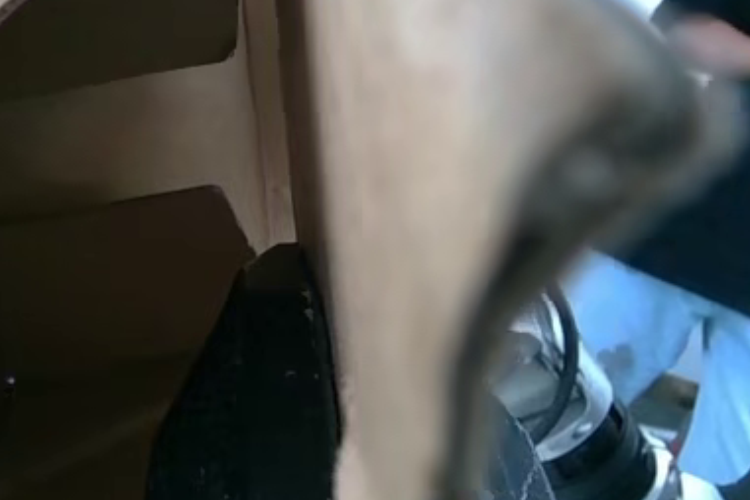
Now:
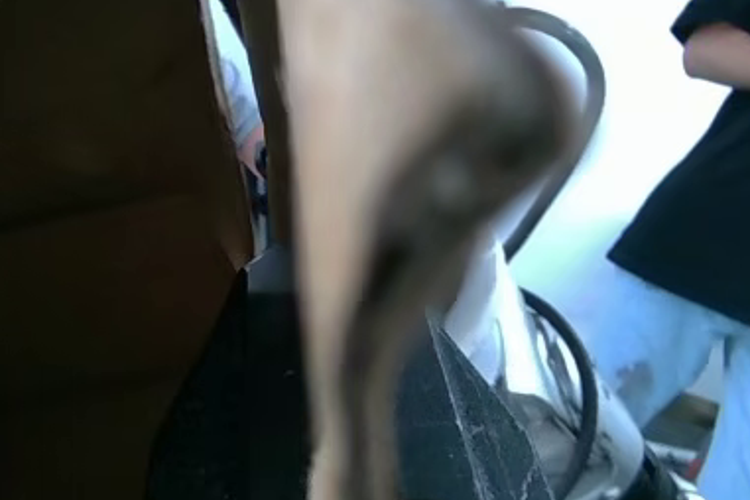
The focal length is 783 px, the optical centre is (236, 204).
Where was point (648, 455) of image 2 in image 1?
[616, 406]
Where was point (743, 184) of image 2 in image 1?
[722, 169]
